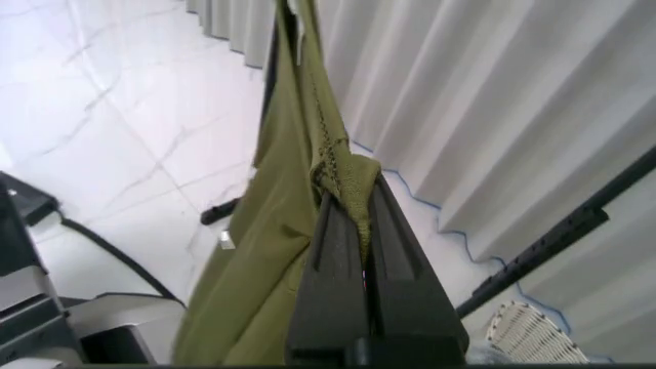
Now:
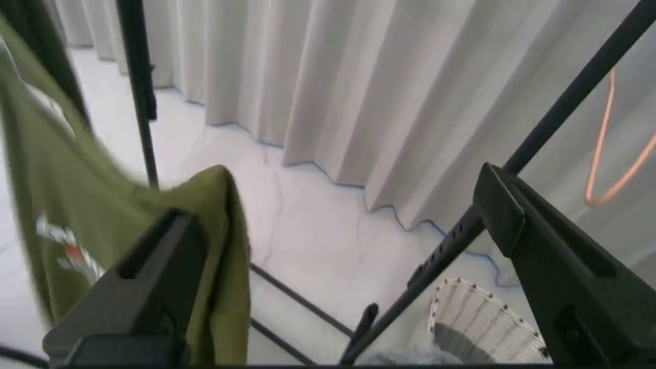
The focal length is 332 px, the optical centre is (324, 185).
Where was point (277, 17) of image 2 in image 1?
[394, 33]
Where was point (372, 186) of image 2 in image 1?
[448, 208]
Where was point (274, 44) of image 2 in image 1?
[386, 56]
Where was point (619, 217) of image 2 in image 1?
out of view
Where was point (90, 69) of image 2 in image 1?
[223, 56]
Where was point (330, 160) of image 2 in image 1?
[413, 174]
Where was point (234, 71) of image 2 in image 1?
[343, 76]
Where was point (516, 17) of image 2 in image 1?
[648, 60]
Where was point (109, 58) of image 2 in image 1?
[239, 50]
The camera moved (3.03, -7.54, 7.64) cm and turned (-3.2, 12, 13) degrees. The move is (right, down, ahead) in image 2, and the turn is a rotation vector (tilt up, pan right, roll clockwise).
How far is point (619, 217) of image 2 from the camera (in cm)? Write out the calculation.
Same point in image 1: out of view, so can't triangulate
Estimated depth ≈ 97.4 cm
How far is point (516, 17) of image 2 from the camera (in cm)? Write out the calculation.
Same point in image 1: (648, 60)
Lens distortion: too large to triangulate
Estimated depth ≈ 84.8 cm
